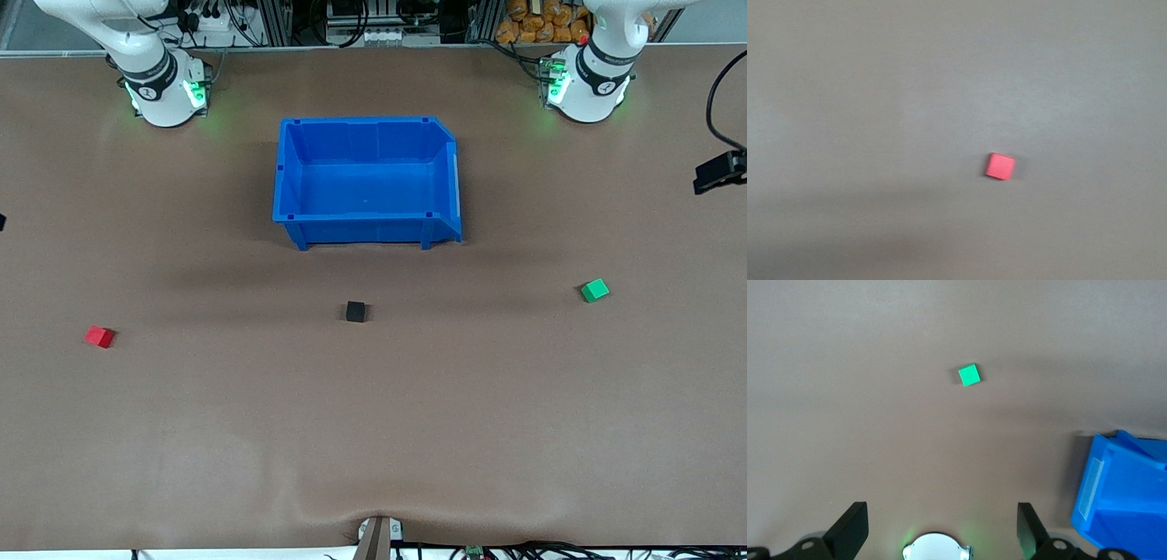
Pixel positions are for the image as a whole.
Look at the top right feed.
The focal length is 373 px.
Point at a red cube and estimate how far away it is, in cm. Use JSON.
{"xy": [1000, 166], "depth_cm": 57.1}
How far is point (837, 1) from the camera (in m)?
0.576
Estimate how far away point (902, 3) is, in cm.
57.0
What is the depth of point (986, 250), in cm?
61.5
